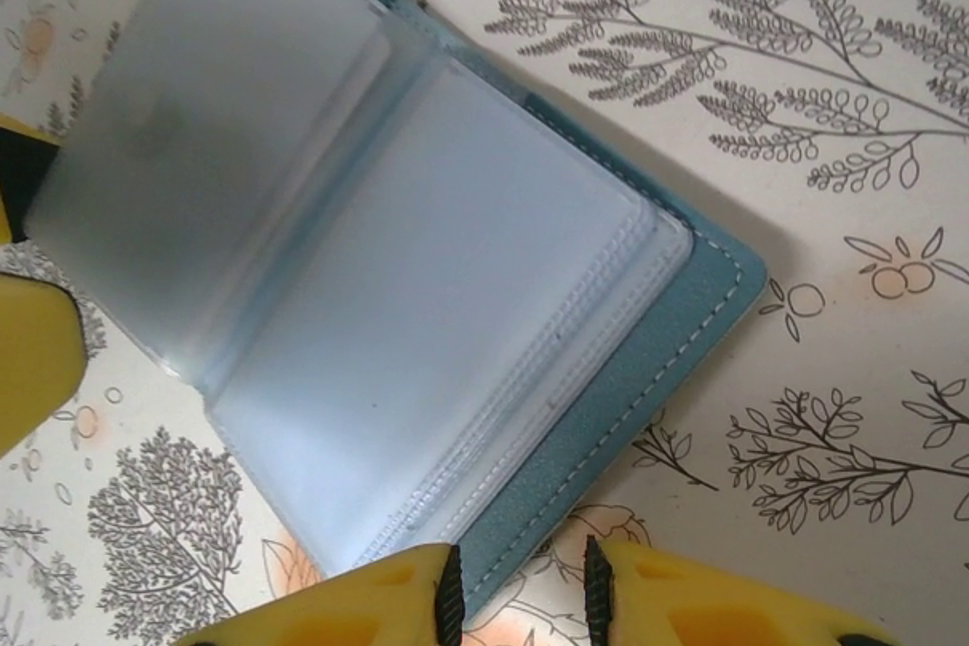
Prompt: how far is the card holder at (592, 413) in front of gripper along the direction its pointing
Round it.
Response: 2 centimeters

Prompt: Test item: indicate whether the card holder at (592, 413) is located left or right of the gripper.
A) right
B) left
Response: A)

